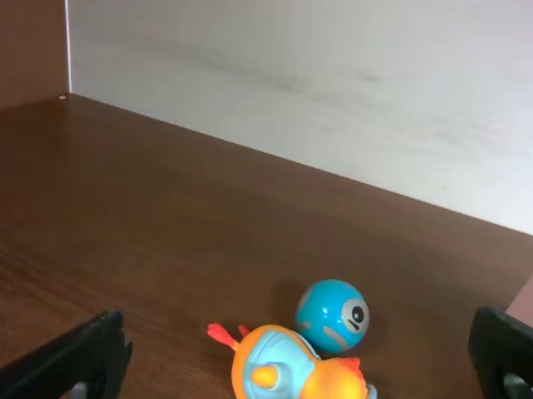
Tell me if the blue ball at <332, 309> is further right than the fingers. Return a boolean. true
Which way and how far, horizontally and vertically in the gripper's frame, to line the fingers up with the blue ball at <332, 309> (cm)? right by 2.3; down by 12.5
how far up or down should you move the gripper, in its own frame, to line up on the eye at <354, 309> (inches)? down by 5.0
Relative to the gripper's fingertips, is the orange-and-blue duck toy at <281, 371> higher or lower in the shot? lower
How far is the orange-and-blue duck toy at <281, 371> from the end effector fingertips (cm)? 14.6
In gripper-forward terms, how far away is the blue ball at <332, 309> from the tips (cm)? 14.0
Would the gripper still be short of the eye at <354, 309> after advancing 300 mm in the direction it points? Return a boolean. false
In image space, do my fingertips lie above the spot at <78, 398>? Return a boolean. true
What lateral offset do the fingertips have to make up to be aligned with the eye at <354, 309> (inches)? right by 1.6
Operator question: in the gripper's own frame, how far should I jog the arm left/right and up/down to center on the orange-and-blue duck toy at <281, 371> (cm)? left by 1.3; down by 12.1
